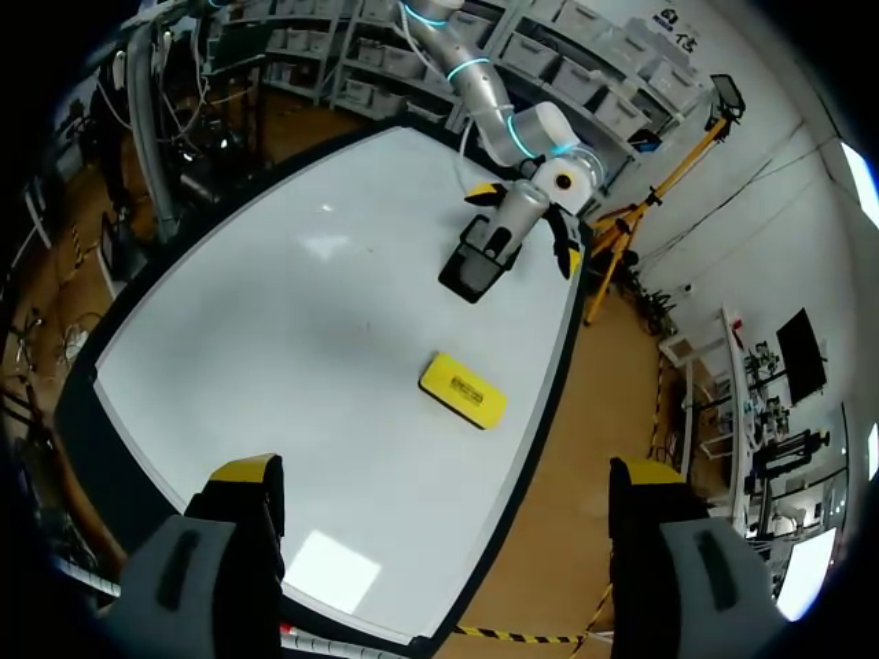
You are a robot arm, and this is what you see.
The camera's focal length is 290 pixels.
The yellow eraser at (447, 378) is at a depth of 35 cm.
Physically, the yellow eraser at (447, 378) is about 11 cm in length.
